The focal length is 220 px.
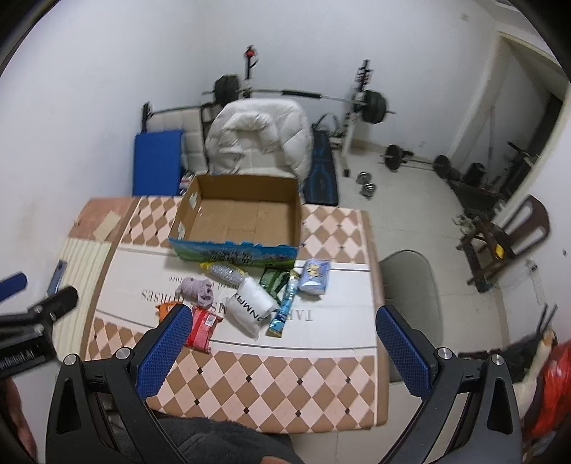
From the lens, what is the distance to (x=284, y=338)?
487 millimetres

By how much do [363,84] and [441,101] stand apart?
1.067m

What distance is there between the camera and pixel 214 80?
159.0cm

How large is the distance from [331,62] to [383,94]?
2.006ft

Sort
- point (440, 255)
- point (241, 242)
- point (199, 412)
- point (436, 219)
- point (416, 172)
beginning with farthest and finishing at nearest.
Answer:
point (416, 172), point (436, 219), point (440, 255), point (241, 242), point (199, 412)

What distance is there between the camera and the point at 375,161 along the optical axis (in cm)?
214.9

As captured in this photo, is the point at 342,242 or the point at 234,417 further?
the point at 342,242

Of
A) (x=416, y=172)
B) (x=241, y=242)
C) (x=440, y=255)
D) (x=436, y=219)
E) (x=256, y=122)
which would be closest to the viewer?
(x=241, y=242)

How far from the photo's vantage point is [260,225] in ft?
2.155

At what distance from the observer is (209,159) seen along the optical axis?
3.812 ft

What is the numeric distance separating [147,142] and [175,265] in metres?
0.853

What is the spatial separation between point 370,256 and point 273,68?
1890mm

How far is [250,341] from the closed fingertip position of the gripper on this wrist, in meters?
0.407

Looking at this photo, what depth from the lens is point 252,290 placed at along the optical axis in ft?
1.558

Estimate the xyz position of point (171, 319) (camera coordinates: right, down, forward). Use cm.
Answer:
(-5.8, 3.9, 9.8)

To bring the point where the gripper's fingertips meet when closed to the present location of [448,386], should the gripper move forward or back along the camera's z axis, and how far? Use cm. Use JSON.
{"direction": "back", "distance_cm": 8.0}

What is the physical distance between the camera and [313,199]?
1578 millimetres

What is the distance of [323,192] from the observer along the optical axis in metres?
1.612

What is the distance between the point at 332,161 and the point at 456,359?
1882 millimetres

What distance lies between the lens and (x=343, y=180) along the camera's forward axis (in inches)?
74.03

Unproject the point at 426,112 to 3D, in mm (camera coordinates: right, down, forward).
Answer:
(1544, -1418, 1715)

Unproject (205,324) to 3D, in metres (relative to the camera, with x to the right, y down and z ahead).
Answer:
(-0.184, 0.189, 0.461)

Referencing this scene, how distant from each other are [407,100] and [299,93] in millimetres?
1183

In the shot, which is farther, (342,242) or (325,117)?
(325,117)

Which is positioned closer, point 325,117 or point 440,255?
point 440,255

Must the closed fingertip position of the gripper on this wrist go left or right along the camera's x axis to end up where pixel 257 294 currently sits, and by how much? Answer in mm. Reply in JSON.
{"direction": "left", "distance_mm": 61}

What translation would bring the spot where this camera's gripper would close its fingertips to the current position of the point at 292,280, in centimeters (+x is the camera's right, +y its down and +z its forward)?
(1.8, 5.9, 42.6)
